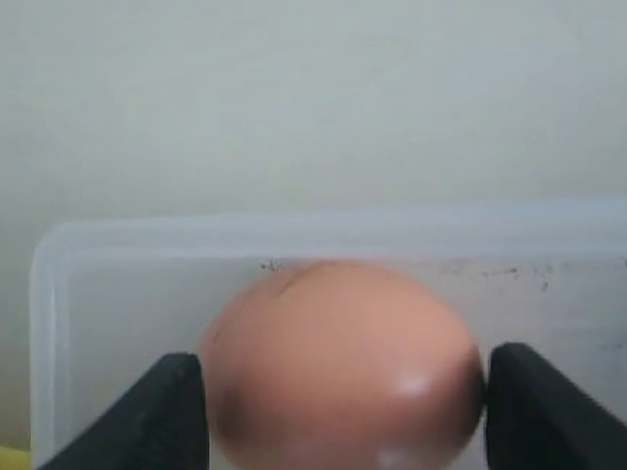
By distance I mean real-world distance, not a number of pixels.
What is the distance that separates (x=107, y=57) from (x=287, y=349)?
0.131 m

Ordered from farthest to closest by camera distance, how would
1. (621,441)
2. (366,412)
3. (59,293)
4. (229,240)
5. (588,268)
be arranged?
(59,293)
(229,240)
(588,268)
(366,412)
(621,441)

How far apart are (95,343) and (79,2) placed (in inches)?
4.00

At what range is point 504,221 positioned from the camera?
6.00 inches

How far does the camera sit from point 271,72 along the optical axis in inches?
7.17

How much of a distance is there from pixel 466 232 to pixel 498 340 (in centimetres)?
2.4

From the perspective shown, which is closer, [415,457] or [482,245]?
[415,457]

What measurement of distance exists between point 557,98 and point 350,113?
0.048 m

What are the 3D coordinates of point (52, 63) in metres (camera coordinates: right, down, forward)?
(-0.080, -0.053, 0.224)

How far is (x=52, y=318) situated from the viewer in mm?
221

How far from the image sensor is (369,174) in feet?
0.552

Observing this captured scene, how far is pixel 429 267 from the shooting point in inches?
6.32

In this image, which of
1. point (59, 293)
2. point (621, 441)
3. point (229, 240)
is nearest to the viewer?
point (621, 441)

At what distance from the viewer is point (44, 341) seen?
22.2cm

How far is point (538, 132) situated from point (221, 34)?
89 mm

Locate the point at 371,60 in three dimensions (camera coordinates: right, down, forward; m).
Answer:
(0.014, -0.041, 0.168)

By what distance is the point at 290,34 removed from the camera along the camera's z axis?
18.0 cm

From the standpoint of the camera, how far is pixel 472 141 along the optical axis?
6.12 inches

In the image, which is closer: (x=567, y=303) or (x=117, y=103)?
(x=567, y=303)

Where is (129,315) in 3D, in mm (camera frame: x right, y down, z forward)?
(-51, 22, 205)

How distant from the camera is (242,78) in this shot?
0.613ft
